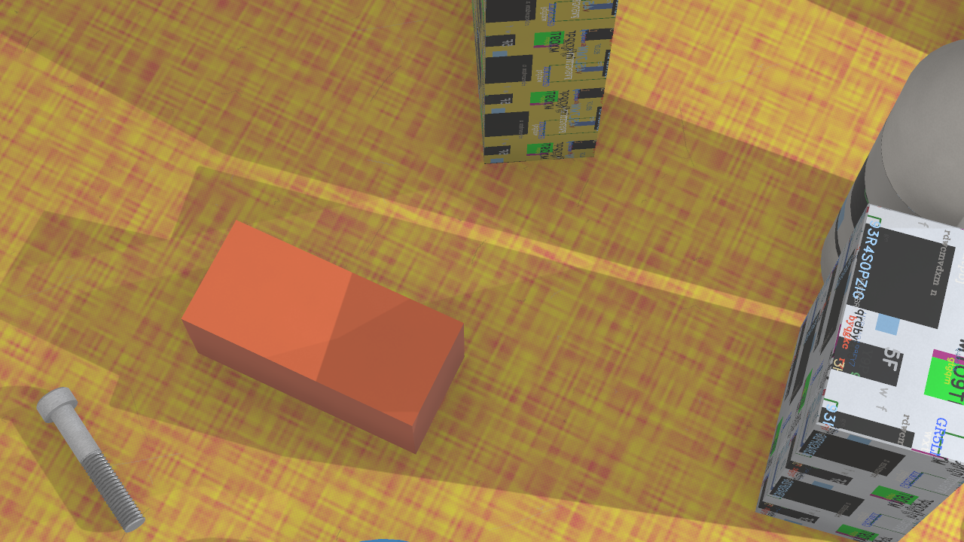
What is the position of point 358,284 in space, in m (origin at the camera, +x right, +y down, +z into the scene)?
(-0.060, 0.006, 0.881)

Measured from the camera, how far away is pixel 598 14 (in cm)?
81.0

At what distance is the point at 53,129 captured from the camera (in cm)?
96.8

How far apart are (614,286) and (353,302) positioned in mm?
144

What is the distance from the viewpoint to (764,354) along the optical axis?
3.046 feet

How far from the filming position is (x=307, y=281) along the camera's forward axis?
88.2cm

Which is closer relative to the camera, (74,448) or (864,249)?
(864,249)

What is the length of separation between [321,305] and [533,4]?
184 mm

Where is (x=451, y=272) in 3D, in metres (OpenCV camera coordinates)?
(-0.016, 0.001, 0.943)

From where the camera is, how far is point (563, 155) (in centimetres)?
95.9

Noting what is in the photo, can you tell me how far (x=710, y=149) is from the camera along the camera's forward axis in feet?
3.169

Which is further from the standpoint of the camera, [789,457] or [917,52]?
[917,52]

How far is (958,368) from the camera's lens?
74.7 cm

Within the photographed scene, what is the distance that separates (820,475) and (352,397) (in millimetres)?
219

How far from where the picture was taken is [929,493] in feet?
2.574

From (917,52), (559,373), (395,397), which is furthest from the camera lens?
(917,52)

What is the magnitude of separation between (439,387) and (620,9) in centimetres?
24.3

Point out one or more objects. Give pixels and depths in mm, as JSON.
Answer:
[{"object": "bolt", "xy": [89, 455], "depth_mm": 895}]
